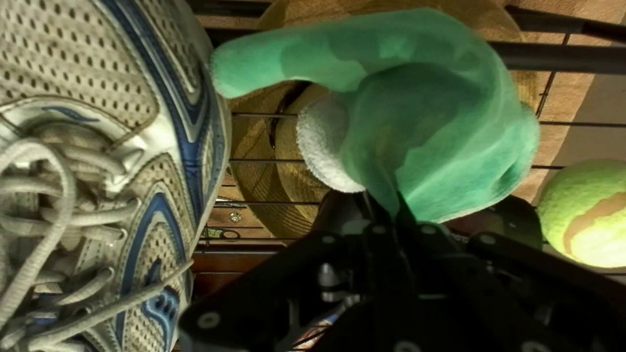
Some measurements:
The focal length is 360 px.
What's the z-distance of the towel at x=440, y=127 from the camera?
~156 millimetres

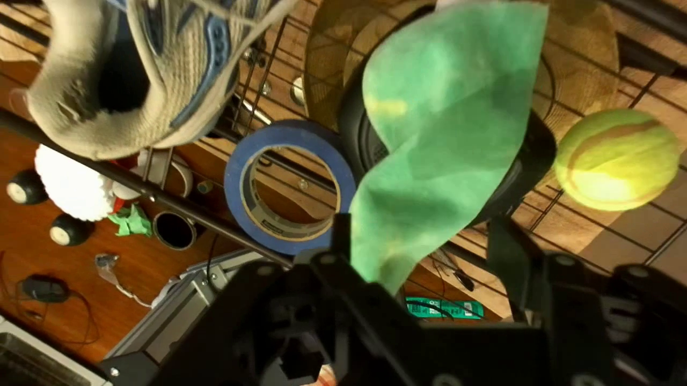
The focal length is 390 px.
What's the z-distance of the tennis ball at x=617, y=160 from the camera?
~221 millimetres

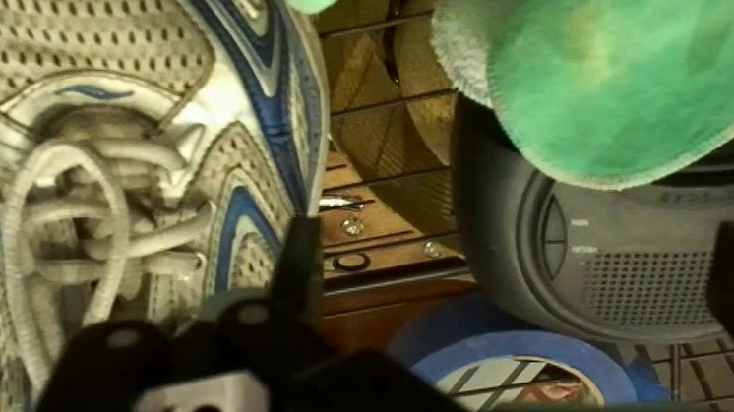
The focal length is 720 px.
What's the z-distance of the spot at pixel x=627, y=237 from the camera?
~229 millimetres

